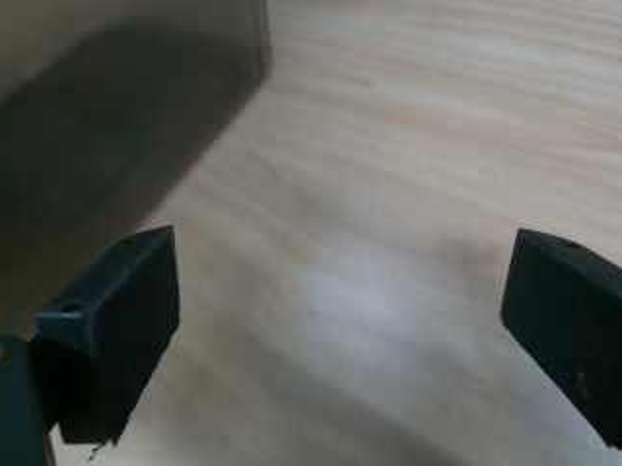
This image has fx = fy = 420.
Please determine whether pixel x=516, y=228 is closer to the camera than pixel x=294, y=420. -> No.
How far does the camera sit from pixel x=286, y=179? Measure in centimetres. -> 16 cm.
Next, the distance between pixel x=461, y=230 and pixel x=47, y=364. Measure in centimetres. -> 12 cm.
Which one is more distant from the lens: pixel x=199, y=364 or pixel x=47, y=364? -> Pixel x=199, y=364.
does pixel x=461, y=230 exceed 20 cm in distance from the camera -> No.
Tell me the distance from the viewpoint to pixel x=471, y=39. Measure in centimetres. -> 19 cm.
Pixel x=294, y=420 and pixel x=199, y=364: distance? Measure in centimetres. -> 3 cm.
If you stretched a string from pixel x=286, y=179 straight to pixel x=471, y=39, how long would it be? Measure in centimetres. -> 11 cm.
